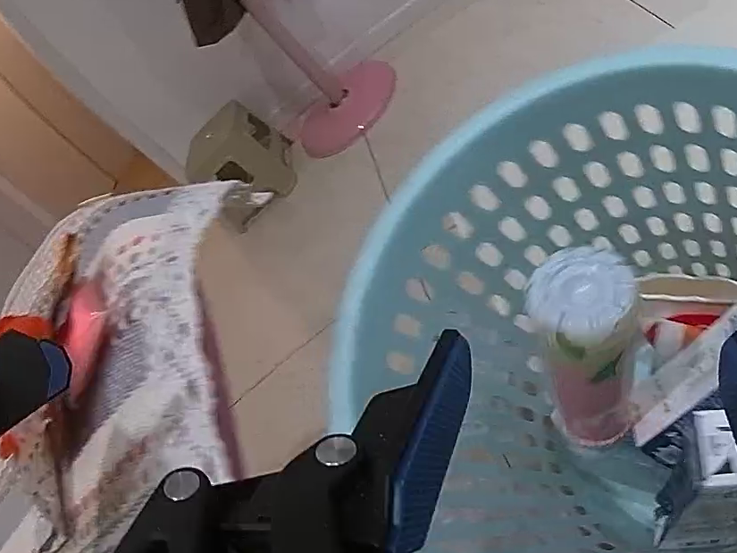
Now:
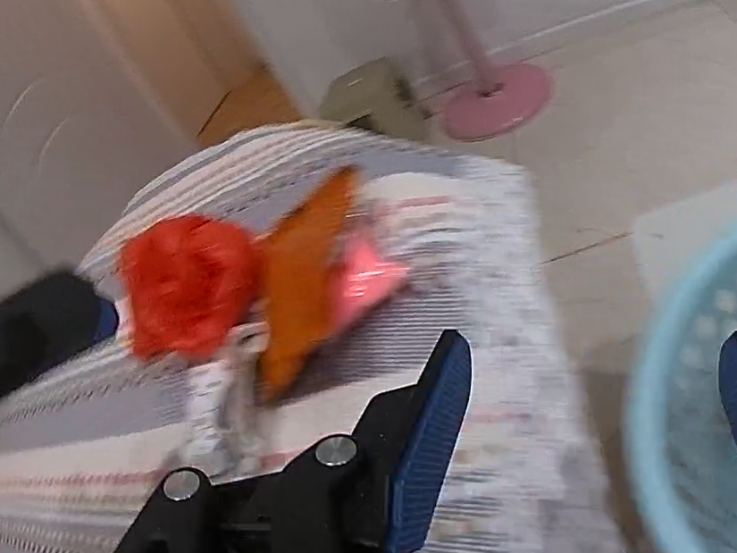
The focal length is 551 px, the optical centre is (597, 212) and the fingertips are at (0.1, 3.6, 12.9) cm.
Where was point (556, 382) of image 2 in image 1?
[197, 389]
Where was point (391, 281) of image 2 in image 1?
[100, 328]
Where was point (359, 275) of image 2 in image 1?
[79, 331]
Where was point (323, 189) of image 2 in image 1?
[61, 261]
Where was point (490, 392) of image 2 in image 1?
[151, 406]
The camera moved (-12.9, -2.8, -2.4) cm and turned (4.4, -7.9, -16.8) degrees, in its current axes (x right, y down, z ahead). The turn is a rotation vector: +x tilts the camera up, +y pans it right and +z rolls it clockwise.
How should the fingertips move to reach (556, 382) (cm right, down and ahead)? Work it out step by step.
Match in image 1: (197, 389)
Lens distortion: too large to triangulate
Depth: about 20.1 cm
Right of the camera: about -1.5 cm
Down from the camera: about 6.4 cm
From the fingertips = (right, down, depth) - fingertips = (-1.5, 6.4, 20.1) - (0.1, 3.6, 12.9) = (-1.6, 2.8, 7.2) cm
Is that point where the fingertips would close? no
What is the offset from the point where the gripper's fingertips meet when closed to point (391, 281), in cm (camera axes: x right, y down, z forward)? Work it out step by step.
Match in image 1: (100, 328)
Lens distortion: too large to triangulate
Depth: about 22.9 cm
Right of the camera: about -9.0 cm
Down from the camera: about 3.0 cm
From the fingertips = (right, down, depth) - fingertips = (-9.0, 3.0, 22.9) - (0.1, 3.6, 12.9) = (-9.1, -0.6, 10.0) cm
Is that point where the fingertips would close? no
